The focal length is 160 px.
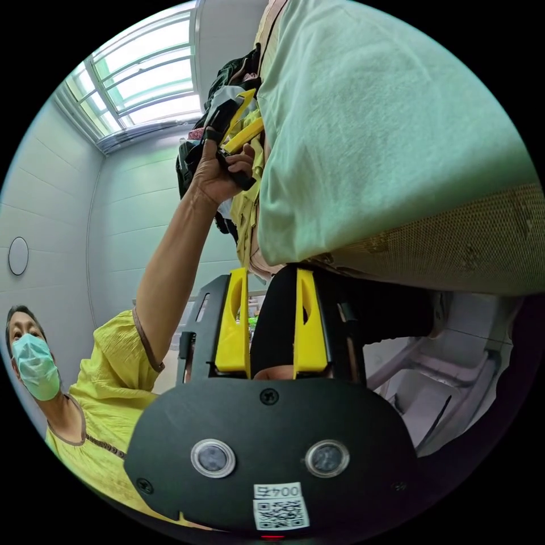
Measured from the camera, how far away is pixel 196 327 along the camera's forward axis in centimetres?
7.5

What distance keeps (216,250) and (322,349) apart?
2.255 meters

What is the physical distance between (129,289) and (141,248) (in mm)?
690

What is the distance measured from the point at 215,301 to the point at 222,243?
7.244 ft

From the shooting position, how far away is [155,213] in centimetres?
191.8

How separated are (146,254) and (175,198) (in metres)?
0.932

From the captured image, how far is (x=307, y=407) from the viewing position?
4.1 centimetres

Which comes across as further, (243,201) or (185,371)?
(243,201)

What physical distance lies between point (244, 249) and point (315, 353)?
768mm

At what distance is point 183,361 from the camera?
0.062 metres

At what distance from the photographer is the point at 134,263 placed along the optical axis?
1919 mm

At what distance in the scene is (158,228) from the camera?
1.955m

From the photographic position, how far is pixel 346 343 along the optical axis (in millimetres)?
68

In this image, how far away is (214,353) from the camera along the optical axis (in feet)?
0.210

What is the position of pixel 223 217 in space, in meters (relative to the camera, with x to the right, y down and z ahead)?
(-0.315, -0.400, 0.996)

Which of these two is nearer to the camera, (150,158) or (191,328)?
(191,328)

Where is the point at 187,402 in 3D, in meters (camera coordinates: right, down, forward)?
(-0.030, 0.044, 0.041)

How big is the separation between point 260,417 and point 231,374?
0.084ft

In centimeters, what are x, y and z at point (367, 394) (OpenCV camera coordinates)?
(3.5, 4.3, 4.3)

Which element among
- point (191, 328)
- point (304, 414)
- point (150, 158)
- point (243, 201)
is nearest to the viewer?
point (304, 414)

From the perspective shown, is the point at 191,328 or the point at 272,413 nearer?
the point at 272,413

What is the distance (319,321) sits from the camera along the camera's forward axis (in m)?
0.078

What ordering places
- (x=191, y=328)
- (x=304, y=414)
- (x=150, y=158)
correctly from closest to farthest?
(x=304, y=414), (x=191, y=328), (x=150, y=158)
